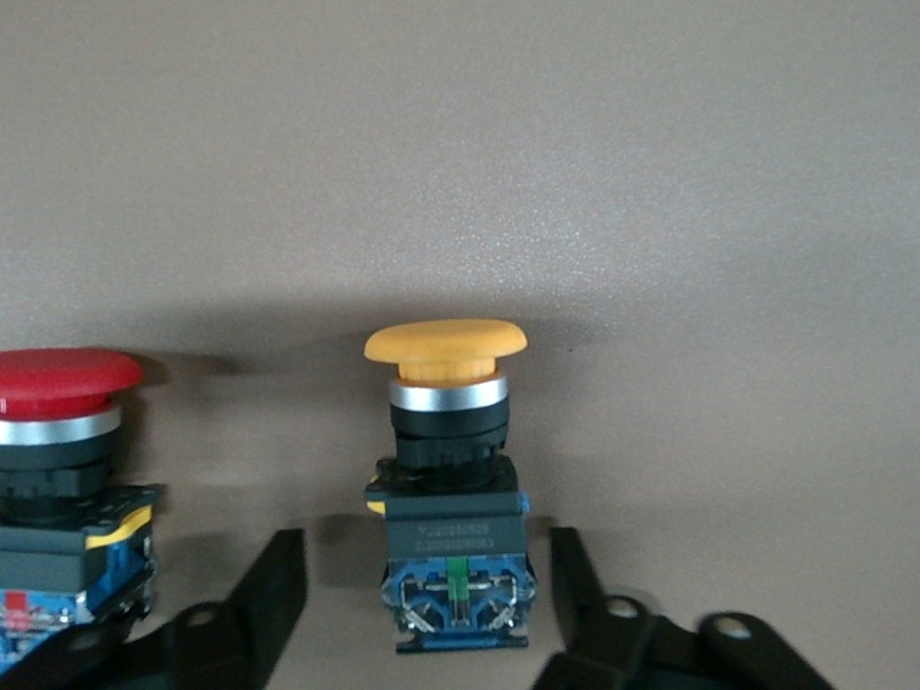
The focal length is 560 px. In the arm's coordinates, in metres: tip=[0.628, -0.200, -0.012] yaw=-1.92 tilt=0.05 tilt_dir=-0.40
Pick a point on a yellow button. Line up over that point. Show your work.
Yellow button: at (444, 433)
Where the gripper would land: (426, 549)
Offset right in the picture ~ 0.006 m
Offset up in the picture ~ 0.041 m
Picture right, in the arm's axes = (cos(yaw), sin(yaw)) = (cos(-1.92), sin(-1.92)) = (-0.342, -0.940)
Picture up, in the arm's axes = (-sin(yaw), cos(yaw)) = (0.940, -0.342)
Move = offset right * picture right + offset up * picture up = 0.006 * (-0.342, -0.940) + 0.041 * (0.940, -0.342) = (0.036, -0.020) m
Target = tip + move = (0.628, -0.200) + (0.036, -0.020) = (0.664, -0.220) m
Length of the move = sqrt(0.036**2 + (-0.020)**2) = 0.041 m
Lined up before moving (within 0.02 m)? 0.041 >= 0.02, so no
